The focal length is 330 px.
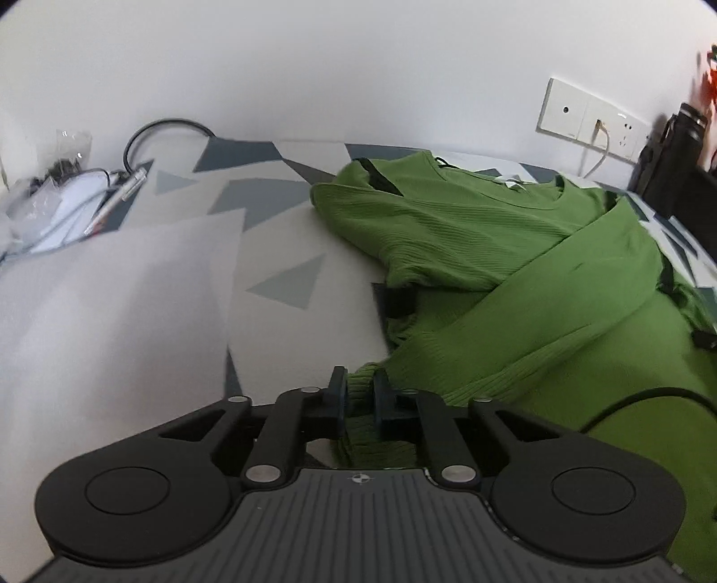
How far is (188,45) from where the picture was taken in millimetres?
272

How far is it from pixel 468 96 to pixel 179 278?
403mm

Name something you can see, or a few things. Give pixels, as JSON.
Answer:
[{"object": "cable", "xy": [80, 206]}]

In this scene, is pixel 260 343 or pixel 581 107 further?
pixel 581 107

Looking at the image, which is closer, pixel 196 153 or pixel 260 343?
pixel 260 343

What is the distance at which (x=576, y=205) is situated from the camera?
34.3 cm

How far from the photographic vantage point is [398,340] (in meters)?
0.18

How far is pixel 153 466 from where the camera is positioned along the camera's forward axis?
0.05m

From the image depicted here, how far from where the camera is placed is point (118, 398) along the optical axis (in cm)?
14.2

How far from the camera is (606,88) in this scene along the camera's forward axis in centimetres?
34.3

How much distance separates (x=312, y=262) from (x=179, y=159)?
0.832 feet

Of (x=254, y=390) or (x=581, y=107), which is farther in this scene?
(x=581, y=107)

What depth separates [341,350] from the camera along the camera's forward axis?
0.592ft

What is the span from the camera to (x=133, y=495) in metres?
0.04

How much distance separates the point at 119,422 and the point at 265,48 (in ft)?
1.29

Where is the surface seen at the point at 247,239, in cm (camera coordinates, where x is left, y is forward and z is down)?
(8.6, 24.2, -4.4)

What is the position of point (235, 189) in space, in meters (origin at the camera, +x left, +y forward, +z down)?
(0.121, 0.297, -0.104)

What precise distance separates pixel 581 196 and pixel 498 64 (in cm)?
20.8
